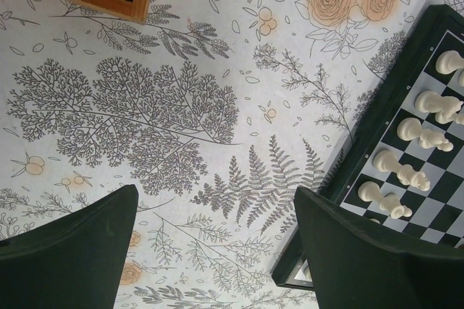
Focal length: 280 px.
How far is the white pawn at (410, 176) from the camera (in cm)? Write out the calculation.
True size: about 4.6 cm
Edge pixels: (376, 156), (429, 187)
Size in pixels = sqrt((429 - 376)^2 + (187 - 156)^2) = 61 px
Depth = focal length * true size / size in pixels = 280 * 4.6 / 61 = 21.1 cm
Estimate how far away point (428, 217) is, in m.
0.29
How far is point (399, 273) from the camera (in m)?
0.06
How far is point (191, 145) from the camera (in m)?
0.22
